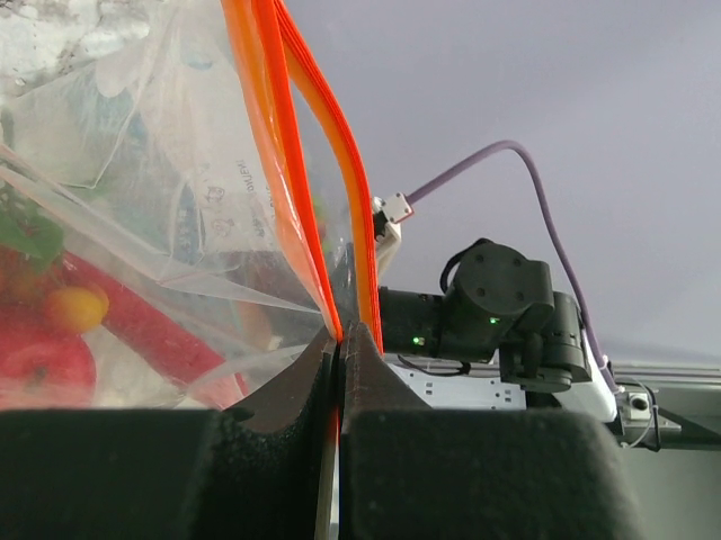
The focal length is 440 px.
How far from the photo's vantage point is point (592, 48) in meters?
0.594

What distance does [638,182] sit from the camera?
684 millimetres

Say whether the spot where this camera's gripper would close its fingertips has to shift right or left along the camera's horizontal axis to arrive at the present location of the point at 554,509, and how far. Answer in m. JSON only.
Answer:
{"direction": "right", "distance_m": 0.020}

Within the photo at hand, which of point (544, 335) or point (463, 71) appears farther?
point (463, 71)

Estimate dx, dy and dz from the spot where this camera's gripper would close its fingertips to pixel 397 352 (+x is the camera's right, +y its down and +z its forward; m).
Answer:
(0.035, 0.048, 0.235)

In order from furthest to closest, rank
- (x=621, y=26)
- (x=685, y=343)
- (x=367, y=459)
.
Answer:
(x=685, y=343) → (x=621, y=26) → (x=367, y=459)

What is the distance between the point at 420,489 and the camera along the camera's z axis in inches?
1.18

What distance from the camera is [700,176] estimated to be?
26.08 inches

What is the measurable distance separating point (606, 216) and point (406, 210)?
52.3 cm

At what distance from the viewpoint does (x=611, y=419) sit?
0.513 m

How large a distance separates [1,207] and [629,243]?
2.710 ft

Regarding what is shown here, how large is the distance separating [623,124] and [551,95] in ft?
0.379

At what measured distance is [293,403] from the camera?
0.080m

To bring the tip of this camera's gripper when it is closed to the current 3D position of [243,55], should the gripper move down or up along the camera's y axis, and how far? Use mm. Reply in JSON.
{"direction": "up", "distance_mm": 60}

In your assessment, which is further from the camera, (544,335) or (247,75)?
(544,335)

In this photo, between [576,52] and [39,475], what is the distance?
725 millimetres

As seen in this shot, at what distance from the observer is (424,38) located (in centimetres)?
62.1

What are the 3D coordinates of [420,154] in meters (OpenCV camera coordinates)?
(0.091, -0.198, 0.719)

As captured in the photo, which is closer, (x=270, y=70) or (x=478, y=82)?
(x=270, y=70)

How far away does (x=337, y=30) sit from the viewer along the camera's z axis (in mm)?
631

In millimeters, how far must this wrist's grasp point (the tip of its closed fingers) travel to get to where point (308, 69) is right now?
83

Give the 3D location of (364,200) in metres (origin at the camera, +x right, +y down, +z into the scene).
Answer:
(0.000, -0.020, 0.119)

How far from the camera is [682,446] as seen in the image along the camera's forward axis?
77.4 cm

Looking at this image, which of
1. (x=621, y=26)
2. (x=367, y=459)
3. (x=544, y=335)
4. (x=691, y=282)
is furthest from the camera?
(x=691, y=282)

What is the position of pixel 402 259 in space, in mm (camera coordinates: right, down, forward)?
(72, -32, 844)

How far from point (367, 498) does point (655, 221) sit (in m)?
0.840

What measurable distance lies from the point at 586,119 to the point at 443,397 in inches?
17.93
